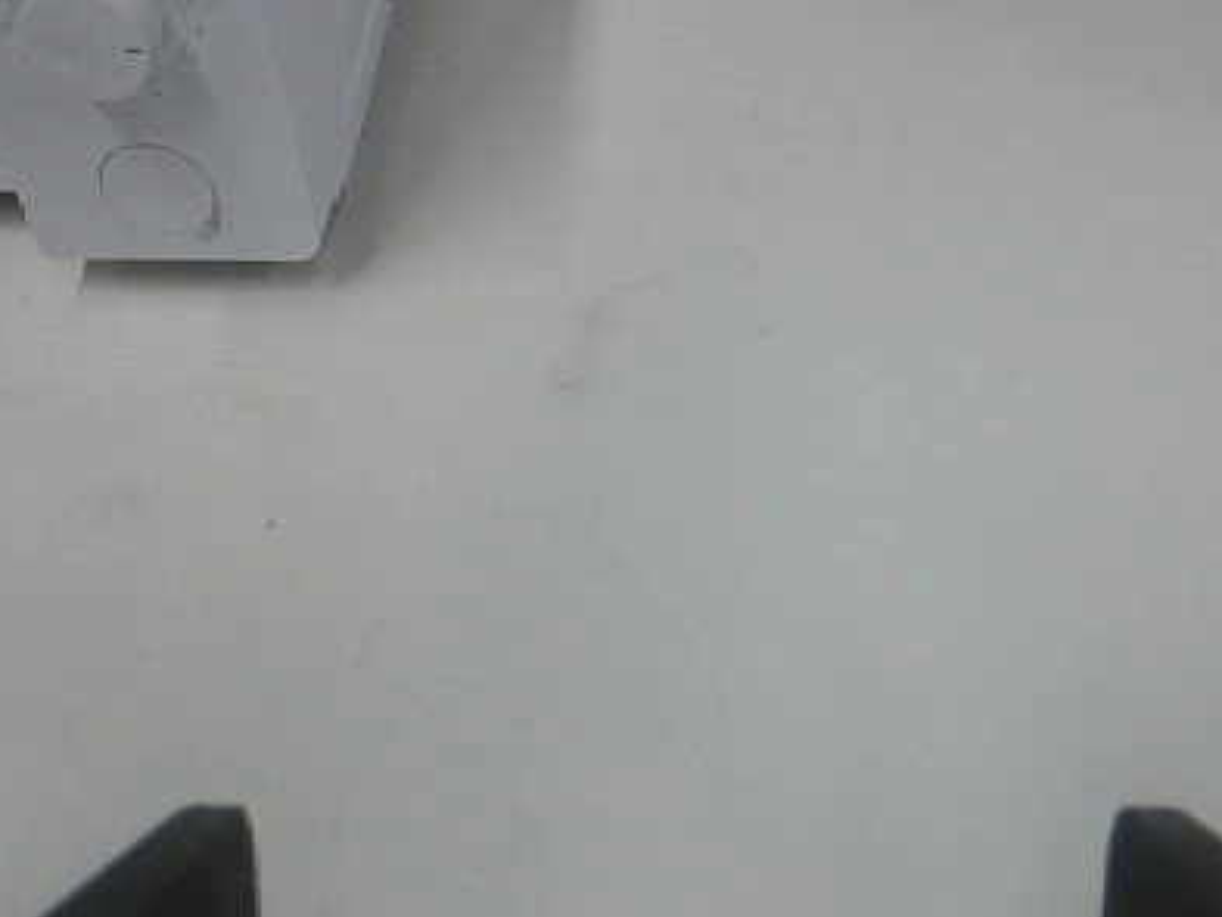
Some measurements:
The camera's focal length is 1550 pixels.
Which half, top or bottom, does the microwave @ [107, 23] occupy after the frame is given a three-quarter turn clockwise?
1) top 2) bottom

2

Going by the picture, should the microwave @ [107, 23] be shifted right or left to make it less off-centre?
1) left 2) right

2

